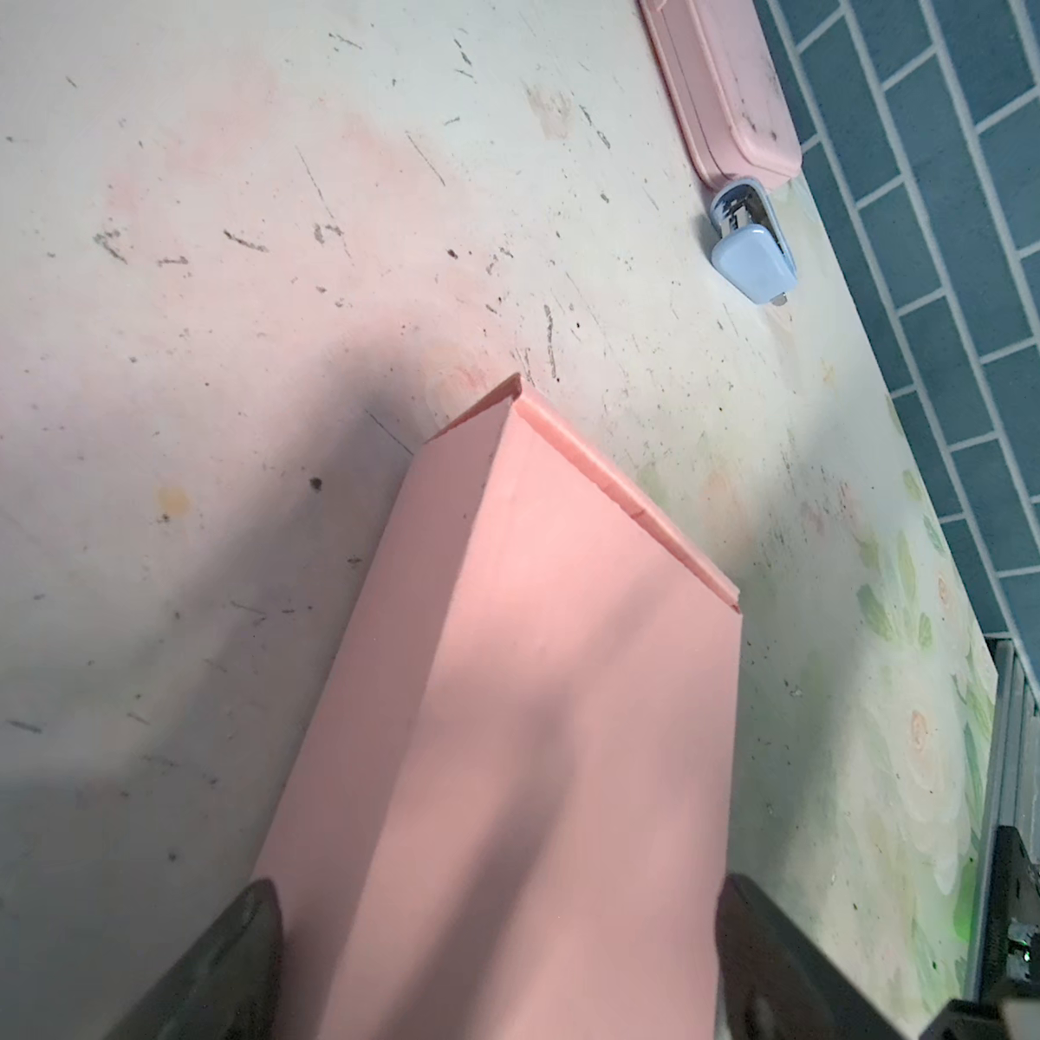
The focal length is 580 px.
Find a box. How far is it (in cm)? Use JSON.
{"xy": [492, 857], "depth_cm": 10.7}
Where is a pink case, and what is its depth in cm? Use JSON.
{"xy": [705, 34], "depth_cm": 30.2}
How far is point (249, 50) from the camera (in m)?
0.16
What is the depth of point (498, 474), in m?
0.12
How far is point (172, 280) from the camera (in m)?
0.14
